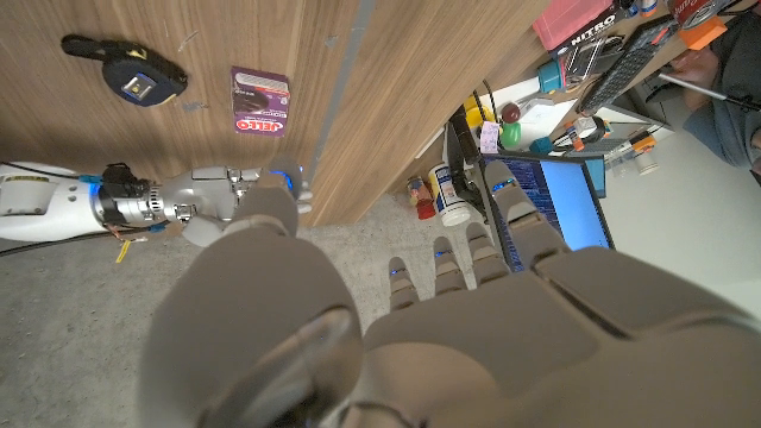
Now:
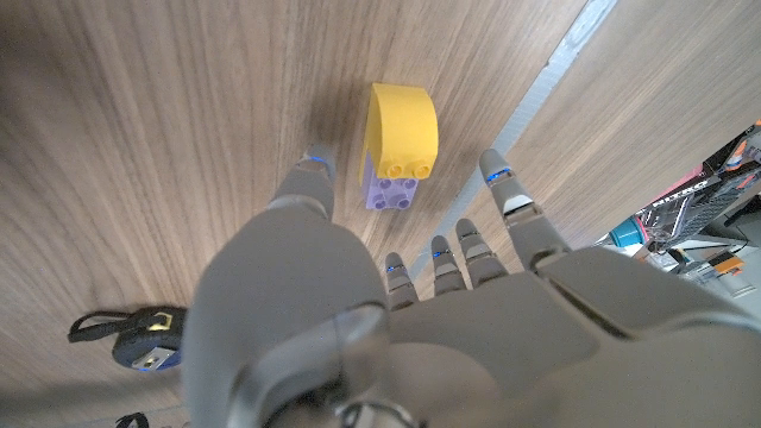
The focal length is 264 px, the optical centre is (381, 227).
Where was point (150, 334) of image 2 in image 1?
[132, 59]
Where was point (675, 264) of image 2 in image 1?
[594, 128]
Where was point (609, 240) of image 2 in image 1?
[538, 86]
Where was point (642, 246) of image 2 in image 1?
[570, 106]
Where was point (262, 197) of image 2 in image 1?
out of view
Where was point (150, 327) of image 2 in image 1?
[130, 53]
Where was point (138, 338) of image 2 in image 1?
[121, 60]
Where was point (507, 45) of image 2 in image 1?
out of view
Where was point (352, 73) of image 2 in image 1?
out of view
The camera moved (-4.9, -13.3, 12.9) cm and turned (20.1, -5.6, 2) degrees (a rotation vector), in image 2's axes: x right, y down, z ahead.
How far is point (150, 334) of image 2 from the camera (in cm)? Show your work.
In image 1: (132, 59)
Lens distortion: small, but non-square pixels can throw off triangulation
Depth ≈ 22.9 cm
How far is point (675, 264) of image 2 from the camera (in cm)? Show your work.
In image 1: (594, 128)
Lens distortion: small, but non-square pixels can throw off triangulation
Depth ≈ 86.3 cm
